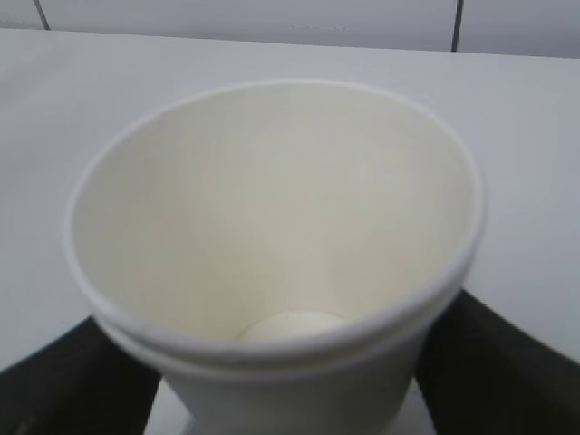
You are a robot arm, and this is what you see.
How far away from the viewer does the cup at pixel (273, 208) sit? The depth is 130mm.
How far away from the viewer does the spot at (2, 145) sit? The depth is 283mm.
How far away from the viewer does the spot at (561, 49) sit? The depth is 320mm.
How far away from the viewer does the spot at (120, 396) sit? The depth is 86mm.
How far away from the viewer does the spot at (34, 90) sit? The depth is 345mm.
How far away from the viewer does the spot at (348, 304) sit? The depth is 144mm.
